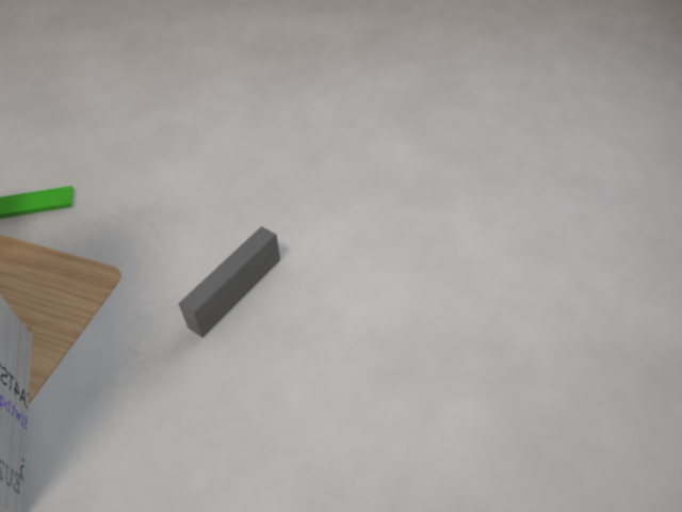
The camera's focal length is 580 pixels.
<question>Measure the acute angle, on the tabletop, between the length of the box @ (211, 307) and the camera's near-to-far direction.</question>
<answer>Approx. 36°.</answer>
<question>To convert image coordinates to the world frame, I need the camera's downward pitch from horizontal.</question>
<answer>Approx. 50°.</answer>
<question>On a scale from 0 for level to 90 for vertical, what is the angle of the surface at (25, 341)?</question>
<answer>Approx. 90°.</answer>
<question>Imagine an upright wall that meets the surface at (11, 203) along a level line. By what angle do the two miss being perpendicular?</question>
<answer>Approx. 0°.</answer>
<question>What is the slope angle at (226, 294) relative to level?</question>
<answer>Approx. 90°.</answer>
